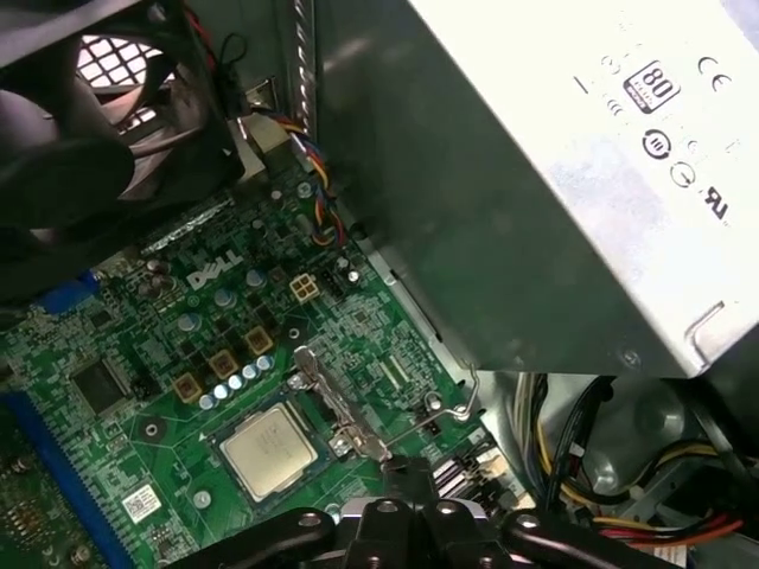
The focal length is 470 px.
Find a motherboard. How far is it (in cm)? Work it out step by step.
Position in the image: (241, 372)
Edge pixels: (56, 480), (415, 327)
Span in the image = √((415 - 56)² + (480 - 327)²) = 390 px
Physical span ≈ 16.7 cm
Depth = focal length × physical span / span in the image = 470 × 16.7 / 390 = 20.1 cm
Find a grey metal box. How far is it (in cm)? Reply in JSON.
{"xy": [549, 157], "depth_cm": 9.4}
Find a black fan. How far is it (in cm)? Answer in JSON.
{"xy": [88, 183], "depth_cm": 12.7}
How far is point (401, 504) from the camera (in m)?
0.109
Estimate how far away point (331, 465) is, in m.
0.214
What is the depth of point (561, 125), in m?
0.095
